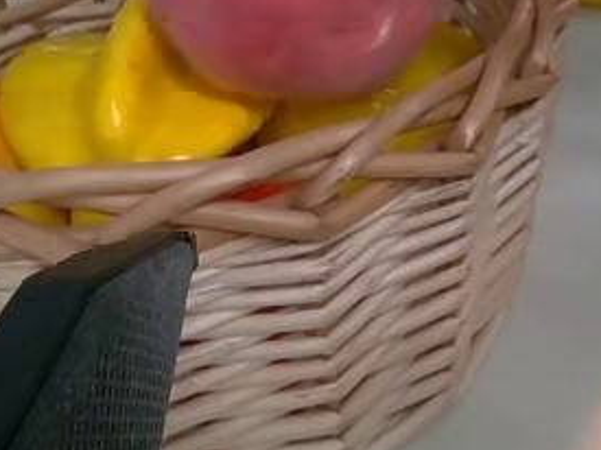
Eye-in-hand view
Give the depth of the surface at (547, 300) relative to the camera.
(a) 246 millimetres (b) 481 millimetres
a
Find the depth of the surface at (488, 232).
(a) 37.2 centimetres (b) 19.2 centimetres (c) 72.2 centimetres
b
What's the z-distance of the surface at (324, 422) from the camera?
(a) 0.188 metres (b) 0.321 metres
a
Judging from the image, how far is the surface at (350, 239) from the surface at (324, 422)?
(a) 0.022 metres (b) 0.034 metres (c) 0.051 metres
c
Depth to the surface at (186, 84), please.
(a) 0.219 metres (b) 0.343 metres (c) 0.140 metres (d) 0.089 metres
a
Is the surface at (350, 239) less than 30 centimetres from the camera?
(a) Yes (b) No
a
